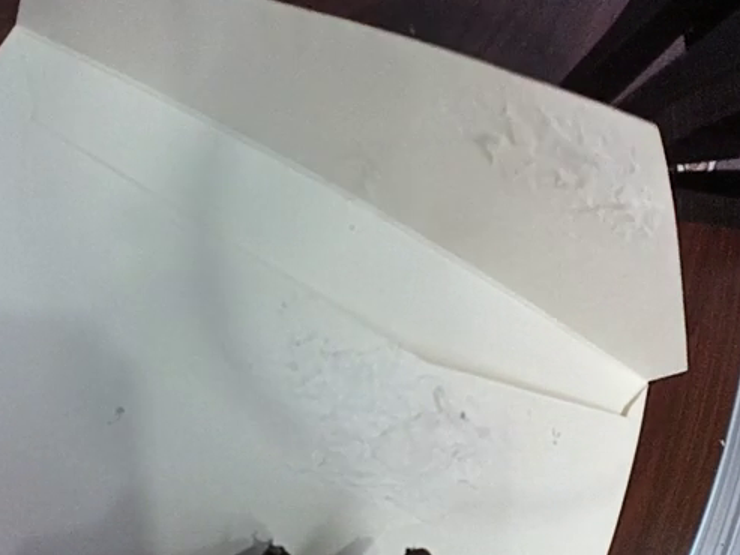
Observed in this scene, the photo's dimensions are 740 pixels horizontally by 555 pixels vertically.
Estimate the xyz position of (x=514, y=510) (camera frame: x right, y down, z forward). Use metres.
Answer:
(0.041, 0.064, 0.126)

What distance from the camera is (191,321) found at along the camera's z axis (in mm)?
88

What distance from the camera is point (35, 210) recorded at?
0.075 metres

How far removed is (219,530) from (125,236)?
0.058 m

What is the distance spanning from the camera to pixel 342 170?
4.02 inches

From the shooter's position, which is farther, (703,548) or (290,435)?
(703,548)

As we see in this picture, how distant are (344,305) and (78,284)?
0.173 feet

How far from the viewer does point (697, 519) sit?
0.687 feet

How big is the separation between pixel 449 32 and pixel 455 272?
0.075 meters

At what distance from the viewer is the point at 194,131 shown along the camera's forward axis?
9.2 cm

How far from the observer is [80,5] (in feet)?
0.256

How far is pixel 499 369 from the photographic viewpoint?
126 millimetres

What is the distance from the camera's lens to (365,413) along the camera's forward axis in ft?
0.343

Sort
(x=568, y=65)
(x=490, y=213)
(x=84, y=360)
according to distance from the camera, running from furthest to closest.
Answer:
(x=568, y=65) > (x=490, y=213) > (x=84, y=360)

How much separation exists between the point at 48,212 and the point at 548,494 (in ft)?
0.476

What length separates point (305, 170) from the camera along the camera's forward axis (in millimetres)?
102

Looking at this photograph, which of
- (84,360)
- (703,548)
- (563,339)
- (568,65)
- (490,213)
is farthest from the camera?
(703,548)

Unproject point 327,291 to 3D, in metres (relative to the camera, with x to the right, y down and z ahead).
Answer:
(-0.009, 0.003, 0.103)

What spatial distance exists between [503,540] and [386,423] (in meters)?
0.055

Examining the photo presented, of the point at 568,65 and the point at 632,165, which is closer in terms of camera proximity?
the point at 632,165

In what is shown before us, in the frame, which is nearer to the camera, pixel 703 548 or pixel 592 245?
pixel 592 245

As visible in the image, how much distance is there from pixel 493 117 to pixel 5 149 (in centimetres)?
9.0

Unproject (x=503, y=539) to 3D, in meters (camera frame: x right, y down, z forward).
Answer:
(0.038, 0.071, 0.123)
